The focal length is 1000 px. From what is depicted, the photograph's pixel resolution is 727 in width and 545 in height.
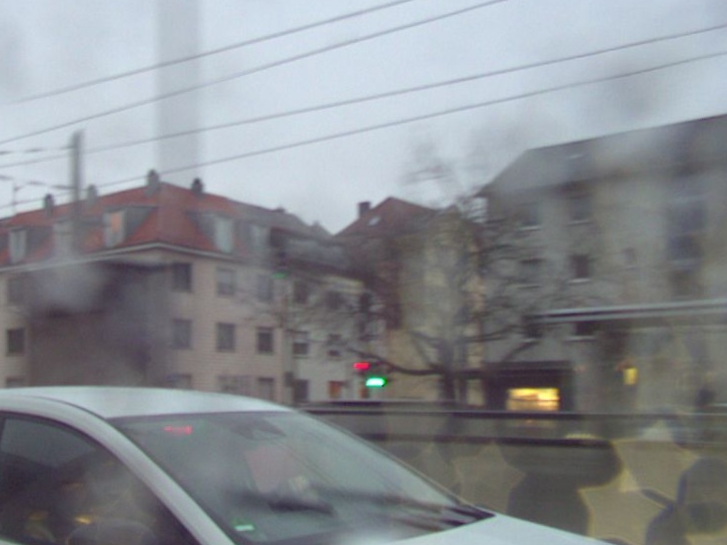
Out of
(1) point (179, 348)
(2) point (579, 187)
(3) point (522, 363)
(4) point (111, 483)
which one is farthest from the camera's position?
(2) point (579, 187)

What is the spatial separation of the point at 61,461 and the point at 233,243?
56023 millimetres

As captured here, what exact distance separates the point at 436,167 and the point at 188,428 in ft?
46.9

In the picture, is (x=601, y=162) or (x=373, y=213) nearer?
(x=601, y=162)

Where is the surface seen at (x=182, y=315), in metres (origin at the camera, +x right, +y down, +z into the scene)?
(-1.30, 0.30, 7.00)

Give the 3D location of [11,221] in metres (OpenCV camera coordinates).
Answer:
(-24.31, -3.61, 66.51)

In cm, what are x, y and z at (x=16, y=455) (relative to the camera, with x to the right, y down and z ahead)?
(-125, 64, 341)

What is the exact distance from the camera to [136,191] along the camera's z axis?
2389 inches

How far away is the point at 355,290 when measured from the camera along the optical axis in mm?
32823

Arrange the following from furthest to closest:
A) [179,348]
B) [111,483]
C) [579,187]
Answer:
[579,187] → [179,348] → [111,483]

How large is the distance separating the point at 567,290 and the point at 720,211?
7068 mm

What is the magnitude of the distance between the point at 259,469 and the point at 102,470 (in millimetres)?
757

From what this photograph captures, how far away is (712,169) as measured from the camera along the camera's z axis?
150 feet

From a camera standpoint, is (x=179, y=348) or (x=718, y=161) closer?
(x=179, y=348)

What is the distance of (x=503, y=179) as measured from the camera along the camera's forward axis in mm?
19846

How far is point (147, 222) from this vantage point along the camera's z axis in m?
55.4

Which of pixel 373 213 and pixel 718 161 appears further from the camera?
pixel 373 213

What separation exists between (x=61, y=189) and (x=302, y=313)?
38.2 feet

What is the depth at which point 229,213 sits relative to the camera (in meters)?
63.0

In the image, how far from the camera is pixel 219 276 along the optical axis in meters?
56.7

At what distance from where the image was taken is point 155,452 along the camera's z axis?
3842mm

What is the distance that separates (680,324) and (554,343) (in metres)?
31.6

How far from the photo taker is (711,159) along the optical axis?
1789 inches
